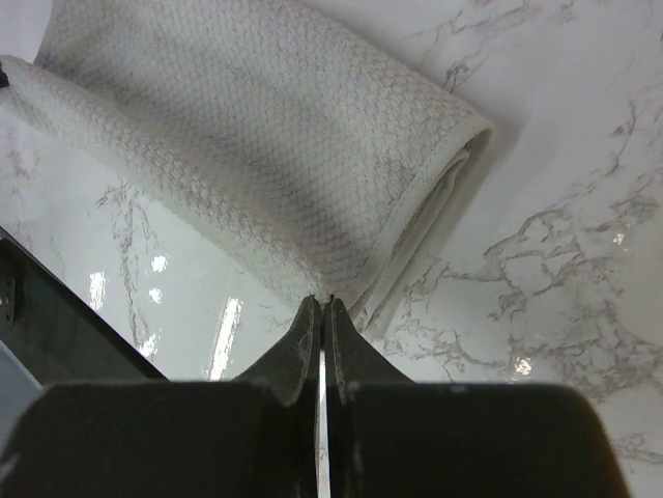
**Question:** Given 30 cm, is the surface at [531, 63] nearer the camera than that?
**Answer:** yes

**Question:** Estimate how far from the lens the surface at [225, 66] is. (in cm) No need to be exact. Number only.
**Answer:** 20

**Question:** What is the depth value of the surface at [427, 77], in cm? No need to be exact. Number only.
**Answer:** 17

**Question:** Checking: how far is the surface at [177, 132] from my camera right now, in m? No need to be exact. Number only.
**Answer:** 0.21

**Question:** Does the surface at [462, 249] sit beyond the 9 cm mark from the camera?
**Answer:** yes

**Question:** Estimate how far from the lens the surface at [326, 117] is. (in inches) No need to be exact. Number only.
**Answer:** 7

